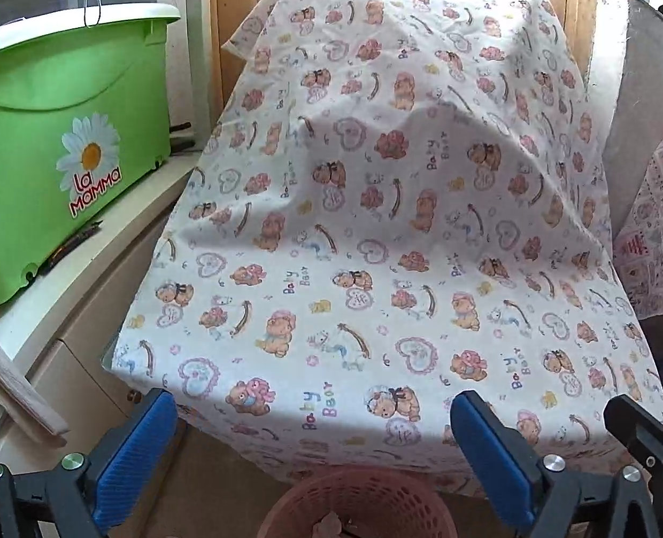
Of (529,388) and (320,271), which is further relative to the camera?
(320,271)

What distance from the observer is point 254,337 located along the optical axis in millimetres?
250

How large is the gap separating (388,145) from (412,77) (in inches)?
3.21

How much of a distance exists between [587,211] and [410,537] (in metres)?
0.564

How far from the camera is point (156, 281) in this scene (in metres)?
0.283

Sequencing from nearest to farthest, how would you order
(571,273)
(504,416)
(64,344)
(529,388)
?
1. (504,416)
2. (529,388)
3. (64,344)
4. (571,273)

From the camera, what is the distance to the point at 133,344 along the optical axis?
0.232 m

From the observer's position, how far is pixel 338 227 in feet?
1.158

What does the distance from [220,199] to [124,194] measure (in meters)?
0.174

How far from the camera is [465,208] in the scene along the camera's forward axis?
32.5 centimetres

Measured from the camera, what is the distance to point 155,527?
394 millimetres

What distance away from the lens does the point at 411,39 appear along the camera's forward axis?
0.963 ft

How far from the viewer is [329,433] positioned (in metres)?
0.201

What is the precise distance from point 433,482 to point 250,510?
1.073 ft

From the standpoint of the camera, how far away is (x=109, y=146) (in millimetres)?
333

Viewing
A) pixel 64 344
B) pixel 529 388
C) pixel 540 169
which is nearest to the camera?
pixel 529 388

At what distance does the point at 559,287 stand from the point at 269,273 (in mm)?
329

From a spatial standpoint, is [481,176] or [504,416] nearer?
[504,416]

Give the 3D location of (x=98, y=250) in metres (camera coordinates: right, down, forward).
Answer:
(-0.260, -0.026, 0.301)

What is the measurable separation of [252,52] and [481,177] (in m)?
0.341

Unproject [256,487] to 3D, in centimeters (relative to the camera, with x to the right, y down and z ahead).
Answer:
(-13.2, 39.6, 49.0)

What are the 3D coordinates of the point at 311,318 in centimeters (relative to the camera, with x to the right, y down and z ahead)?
(-1.7, 4.1, 27.0)
